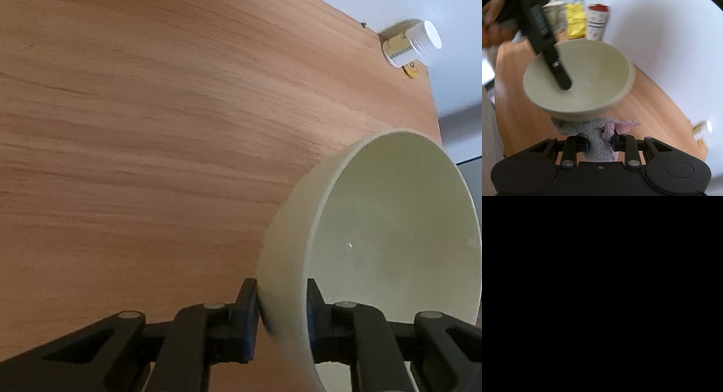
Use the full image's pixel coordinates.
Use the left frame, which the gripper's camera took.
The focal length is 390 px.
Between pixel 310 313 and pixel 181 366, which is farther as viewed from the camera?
pixel 310 313

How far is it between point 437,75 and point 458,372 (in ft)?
1.98

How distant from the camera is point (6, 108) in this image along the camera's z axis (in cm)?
21.0

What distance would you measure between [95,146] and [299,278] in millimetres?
184

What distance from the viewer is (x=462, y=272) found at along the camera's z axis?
0.549 feet

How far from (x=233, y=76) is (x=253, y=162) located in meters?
0.07

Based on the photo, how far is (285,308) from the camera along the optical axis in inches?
4.25

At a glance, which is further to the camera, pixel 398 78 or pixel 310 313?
pixel 398 78

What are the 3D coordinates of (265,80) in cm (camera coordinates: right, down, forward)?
(2.0, -10.1, 33.3)

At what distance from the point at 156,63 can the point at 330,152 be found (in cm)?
18.3

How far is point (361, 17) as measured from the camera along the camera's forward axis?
43.1 cm

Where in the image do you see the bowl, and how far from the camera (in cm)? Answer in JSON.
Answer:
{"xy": [391, 231], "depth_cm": 18.5}

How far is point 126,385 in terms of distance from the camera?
0.07 m

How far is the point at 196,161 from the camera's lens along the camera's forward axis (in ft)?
0.93

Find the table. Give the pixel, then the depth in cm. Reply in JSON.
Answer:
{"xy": [72, 127], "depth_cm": 23.4}

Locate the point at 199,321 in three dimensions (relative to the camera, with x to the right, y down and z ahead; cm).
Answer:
(-1.1, 3.1, 9.3)

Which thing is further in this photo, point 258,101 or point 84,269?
point 258,101

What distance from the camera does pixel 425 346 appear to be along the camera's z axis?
0.08 metres

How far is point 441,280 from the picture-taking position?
174 millimetres
